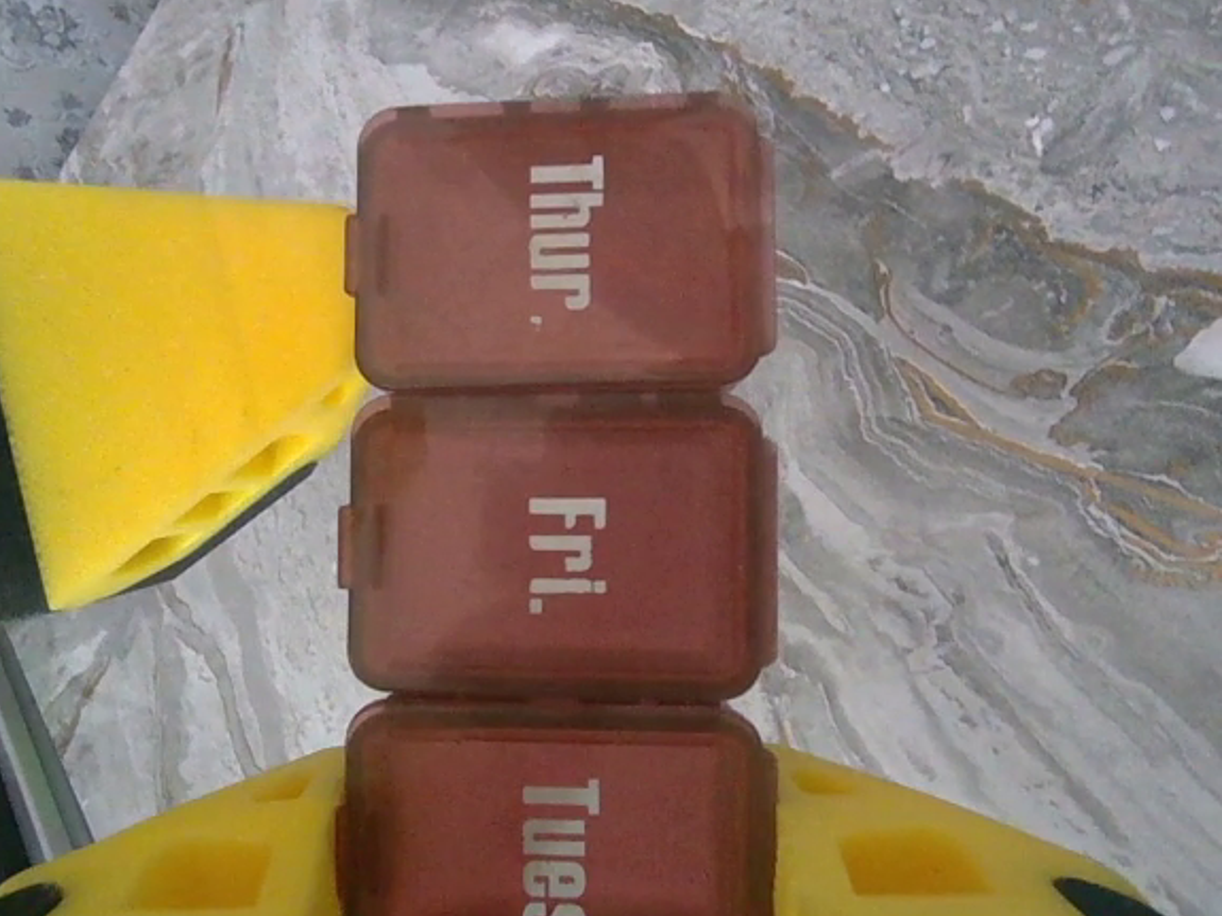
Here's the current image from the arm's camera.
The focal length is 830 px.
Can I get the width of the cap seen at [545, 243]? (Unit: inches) 1.1 inches
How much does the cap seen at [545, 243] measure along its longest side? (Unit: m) 0.040 meters
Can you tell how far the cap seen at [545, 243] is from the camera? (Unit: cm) 7.7 centimeters
